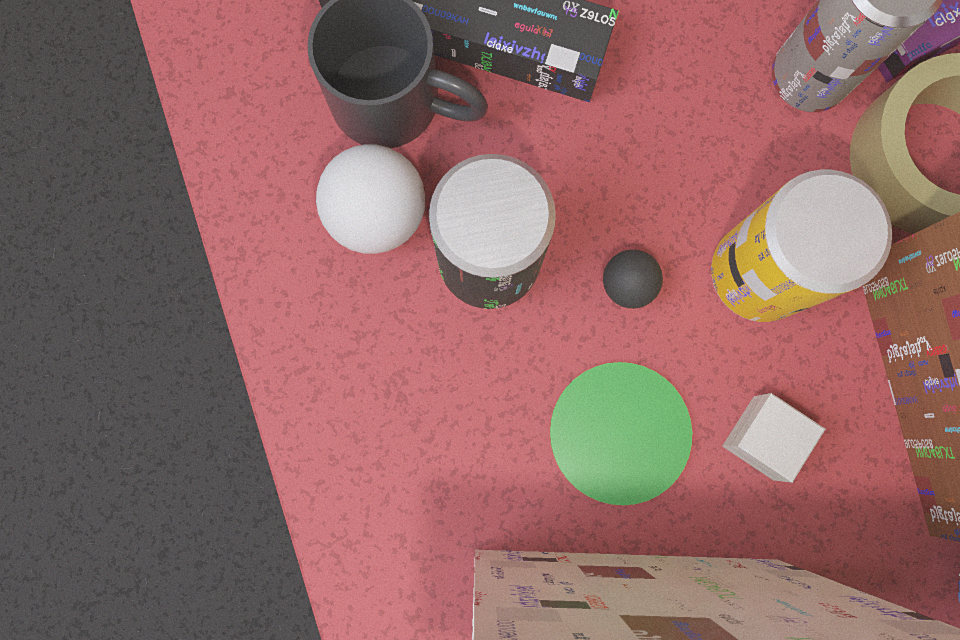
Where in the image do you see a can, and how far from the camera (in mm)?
(803, 247), 480 mm

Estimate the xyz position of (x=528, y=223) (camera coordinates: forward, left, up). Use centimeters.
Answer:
(48.2, -2.5, 5.0)

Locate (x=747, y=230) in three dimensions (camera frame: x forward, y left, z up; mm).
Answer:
(522, -150, 50)

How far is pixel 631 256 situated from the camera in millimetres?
570

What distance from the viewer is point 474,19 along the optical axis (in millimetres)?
582

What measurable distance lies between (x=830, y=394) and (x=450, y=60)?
1.079 feet

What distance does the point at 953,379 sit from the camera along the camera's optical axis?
51.4cm

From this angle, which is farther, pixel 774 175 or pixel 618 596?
pixel 774 175

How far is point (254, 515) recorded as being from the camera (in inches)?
49.38

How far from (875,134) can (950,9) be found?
0.324 ft

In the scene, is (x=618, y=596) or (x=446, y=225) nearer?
(x=618, y=596)

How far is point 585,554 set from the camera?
0.571 meters

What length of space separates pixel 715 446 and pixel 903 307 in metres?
0.139

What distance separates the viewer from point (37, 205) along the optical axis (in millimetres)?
1310

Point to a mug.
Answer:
(381,67)

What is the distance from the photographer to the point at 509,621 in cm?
34.4

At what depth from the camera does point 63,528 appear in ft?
4.104

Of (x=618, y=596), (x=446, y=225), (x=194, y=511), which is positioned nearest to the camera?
(x=618, y=596)

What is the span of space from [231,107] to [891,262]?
0.428 m
